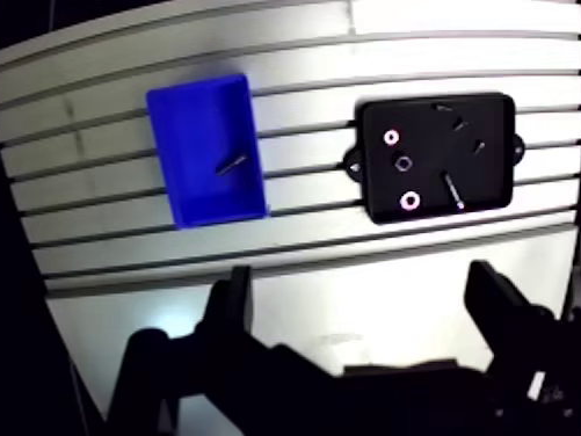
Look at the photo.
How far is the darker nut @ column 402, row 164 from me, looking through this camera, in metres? 0.524 m
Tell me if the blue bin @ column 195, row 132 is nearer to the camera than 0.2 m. no
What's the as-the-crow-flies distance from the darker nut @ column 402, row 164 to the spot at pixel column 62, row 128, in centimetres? 42.5 cm
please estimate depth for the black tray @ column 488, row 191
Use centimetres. 54.7 cm
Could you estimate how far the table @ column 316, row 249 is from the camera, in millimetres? 576 mm
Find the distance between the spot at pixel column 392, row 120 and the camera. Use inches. 19.9 in
